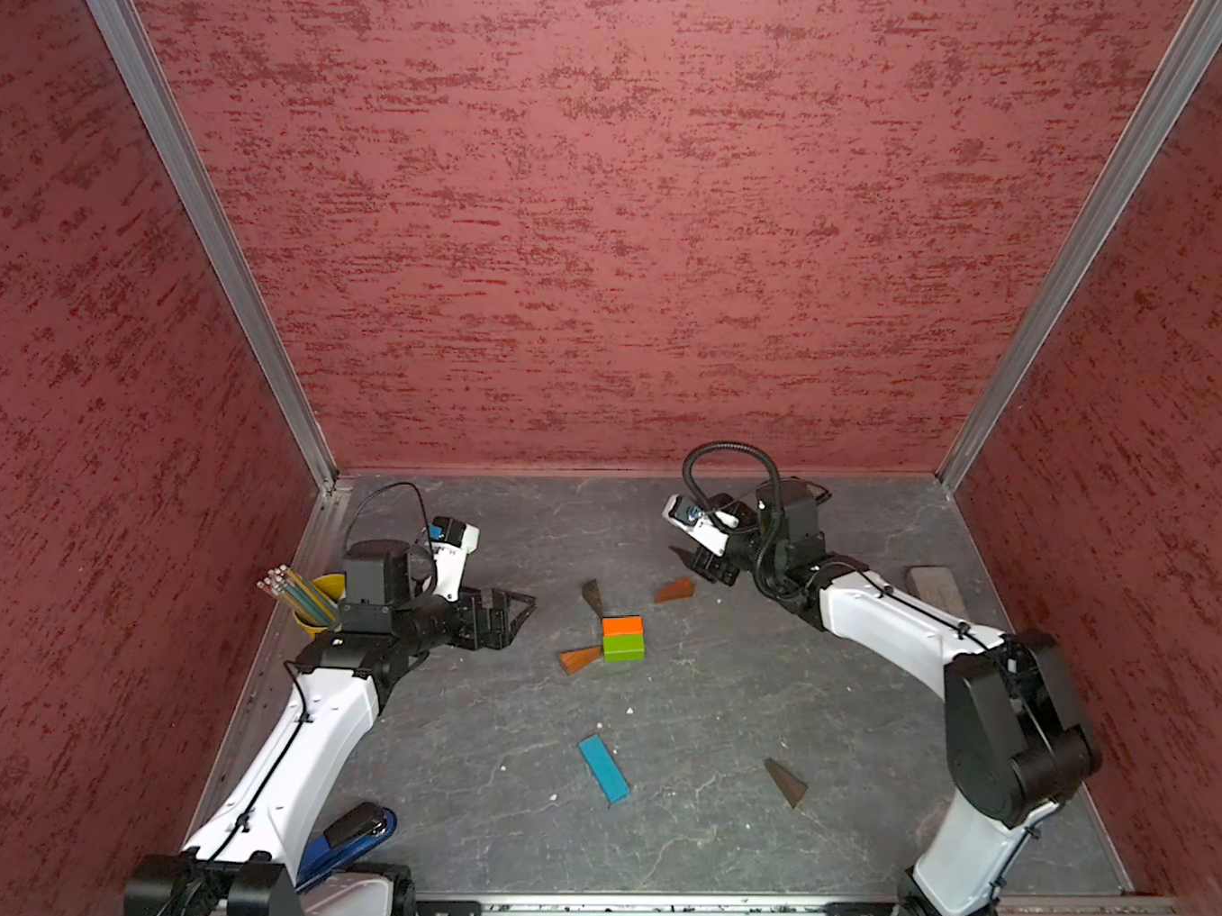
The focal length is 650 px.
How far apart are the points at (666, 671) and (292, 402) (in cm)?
77.0
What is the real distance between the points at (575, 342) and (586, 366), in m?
0.047
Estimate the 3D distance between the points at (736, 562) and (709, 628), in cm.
23.7
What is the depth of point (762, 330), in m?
1.016
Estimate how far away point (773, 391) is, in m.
1.111
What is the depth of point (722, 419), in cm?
116.0
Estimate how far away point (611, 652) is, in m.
0.966
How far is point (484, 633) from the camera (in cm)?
73.4
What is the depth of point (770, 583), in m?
0.733
